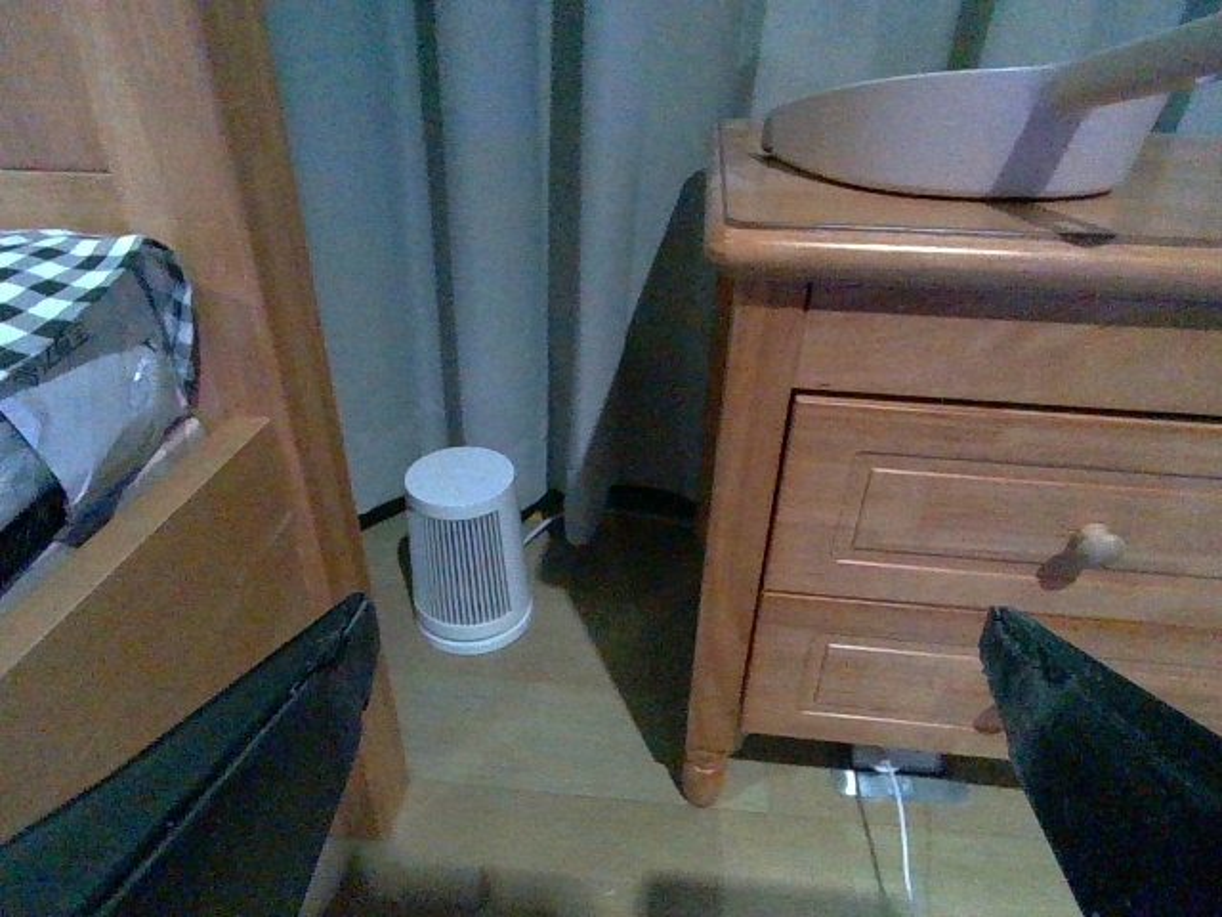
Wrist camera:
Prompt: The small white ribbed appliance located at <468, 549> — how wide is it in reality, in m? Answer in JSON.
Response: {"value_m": 0.116}

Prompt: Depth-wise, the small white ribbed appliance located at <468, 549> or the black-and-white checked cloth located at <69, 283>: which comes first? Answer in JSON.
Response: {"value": "black-and-white checked cloth"}

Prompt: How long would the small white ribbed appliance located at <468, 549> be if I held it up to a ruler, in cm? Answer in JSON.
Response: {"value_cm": 21.9}

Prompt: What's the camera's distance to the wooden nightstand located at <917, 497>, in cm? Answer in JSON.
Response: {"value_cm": 44.9}

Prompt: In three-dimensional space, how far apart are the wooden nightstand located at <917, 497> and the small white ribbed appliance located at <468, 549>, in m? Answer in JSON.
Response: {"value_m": 0.457}

